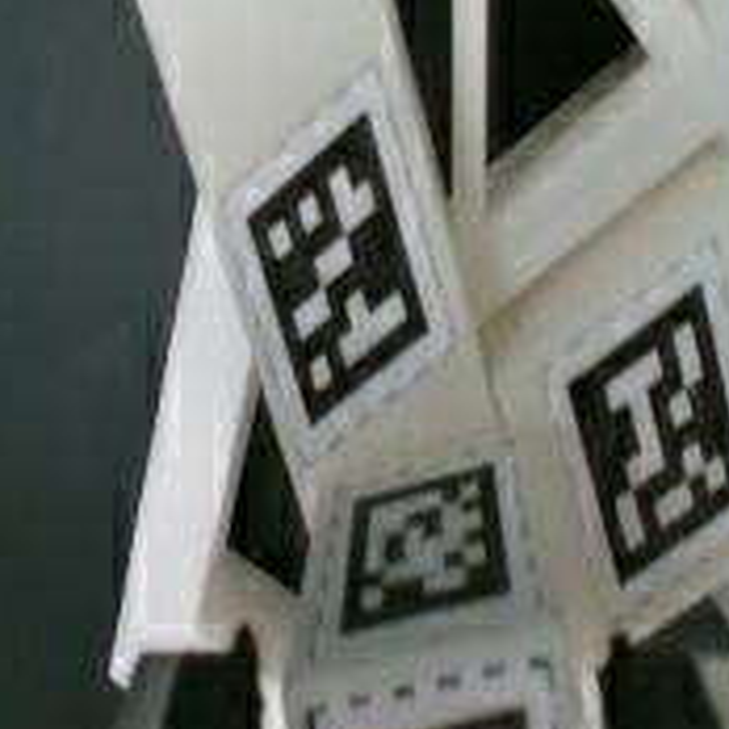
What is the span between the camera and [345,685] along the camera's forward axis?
0.069m

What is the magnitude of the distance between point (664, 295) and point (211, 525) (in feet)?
0.412

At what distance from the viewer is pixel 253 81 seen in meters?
0.090

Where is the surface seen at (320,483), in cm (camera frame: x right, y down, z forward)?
(-0.7, 1.0, 9.9)

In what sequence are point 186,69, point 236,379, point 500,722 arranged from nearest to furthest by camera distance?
point 500,722 < point 186,69 < point 236,379

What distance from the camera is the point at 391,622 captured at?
0.073m

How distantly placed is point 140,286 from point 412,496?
138 millimetres

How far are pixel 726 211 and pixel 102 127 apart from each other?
0.550 ft

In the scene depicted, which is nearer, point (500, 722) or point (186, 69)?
point (500, 722)

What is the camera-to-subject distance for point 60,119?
19.7 cm

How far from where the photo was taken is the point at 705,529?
0.313 feet

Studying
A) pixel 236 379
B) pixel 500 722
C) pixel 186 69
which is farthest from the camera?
pixel 236 379

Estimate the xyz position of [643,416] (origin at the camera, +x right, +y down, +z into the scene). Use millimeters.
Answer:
(40, 4, 94)

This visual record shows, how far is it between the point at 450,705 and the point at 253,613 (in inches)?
5.53

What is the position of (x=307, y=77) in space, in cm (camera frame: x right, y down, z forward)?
(-0.8, -2.2, 8.9)

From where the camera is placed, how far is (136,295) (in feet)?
0.668

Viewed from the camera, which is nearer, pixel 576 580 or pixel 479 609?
pixel 479 609

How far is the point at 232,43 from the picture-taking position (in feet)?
0.293

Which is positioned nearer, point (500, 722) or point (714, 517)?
point (500, 722)

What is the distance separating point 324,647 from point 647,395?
5.1 centimetres

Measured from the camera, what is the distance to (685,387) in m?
0.092

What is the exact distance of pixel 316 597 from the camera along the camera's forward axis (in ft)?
0.261

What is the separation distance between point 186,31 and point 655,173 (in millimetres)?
67
